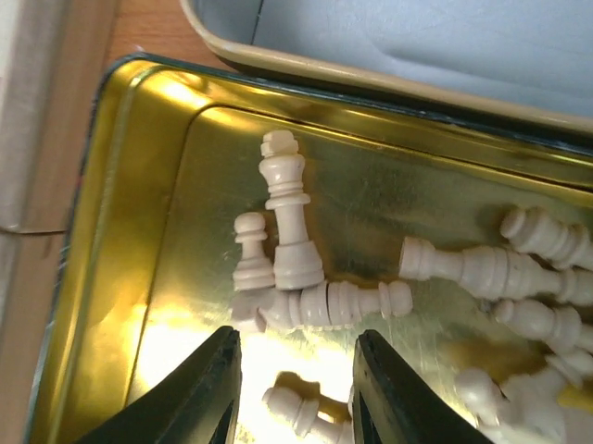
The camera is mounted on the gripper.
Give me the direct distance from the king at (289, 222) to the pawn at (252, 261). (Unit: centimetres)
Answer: 2 centimetres
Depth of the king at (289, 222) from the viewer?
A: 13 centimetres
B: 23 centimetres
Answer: A
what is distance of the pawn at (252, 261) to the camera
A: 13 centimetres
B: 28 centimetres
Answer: A
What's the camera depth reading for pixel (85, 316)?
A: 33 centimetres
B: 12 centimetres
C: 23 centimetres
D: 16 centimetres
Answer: B
